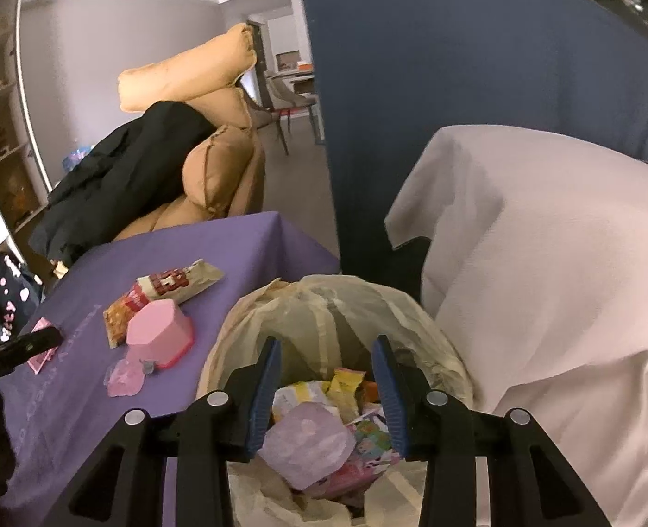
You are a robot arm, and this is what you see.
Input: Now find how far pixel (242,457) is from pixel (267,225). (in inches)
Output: 14.3 inches
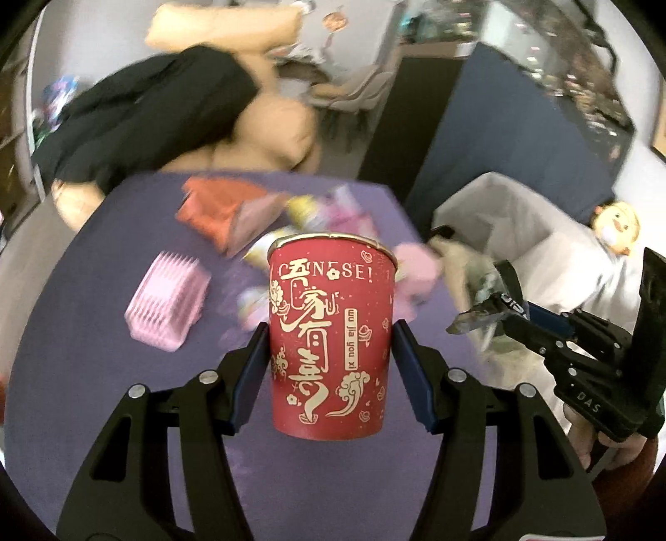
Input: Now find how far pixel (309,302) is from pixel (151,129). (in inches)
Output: 21.7 inches
